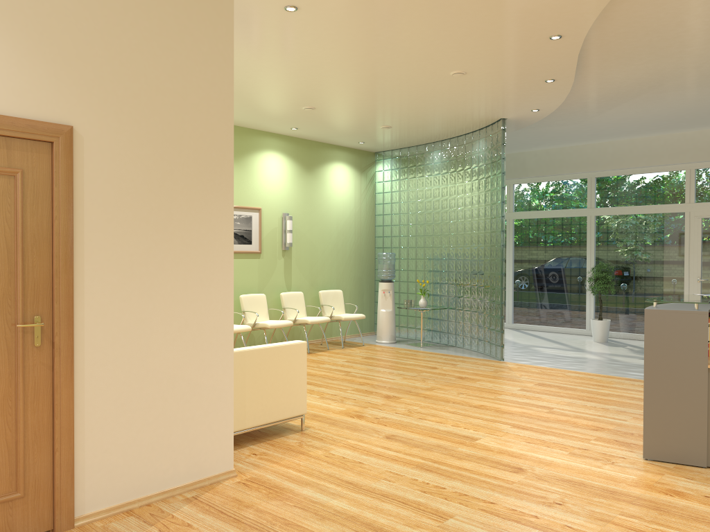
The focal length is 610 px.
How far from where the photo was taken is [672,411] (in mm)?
4291

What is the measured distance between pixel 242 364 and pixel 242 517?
4.54ft

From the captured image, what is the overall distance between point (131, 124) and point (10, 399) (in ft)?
5.20

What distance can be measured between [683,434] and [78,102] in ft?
14.3

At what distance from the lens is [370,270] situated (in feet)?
36.9

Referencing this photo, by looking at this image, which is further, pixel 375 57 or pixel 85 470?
pixel 375 57

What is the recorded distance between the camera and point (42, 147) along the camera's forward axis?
10.3ft

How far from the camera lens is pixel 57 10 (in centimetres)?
317

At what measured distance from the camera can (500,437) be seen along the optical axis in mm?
4912

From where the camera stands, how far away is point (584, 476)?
4033 mm

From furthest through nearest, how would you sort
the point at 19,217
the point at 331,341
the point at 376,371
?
1. the point at 331,341
2. the point at 376,371
3. the point at 19,217

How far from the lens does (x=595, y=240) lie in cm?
1122

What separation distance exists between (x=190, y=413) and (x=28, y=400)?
3.13 ft

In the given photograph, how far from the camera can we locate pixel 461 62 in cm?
604

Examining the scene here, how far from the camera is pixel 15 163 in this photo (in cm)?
304

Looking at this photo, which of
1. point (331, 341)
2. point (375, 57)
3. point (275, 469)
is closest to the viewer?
point (275, 469)

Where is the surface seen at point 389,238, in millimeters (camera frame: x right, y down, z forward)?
(618, -493, 11066)

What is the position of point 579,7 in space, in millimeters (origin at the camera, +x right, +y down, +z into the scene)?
(1715, -1974, 4687)

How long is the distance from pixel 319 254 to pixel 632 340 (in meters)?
5.62

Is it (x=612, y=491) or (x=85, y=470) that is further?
(x=612, y=491)

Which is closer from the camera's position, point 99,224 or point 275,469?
point 99,224

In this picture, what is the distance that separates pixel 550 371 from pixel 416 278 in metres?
3.37

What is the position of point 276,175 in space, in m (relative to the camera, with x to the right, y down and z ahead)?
(-1.22, -1.41, 9.56)
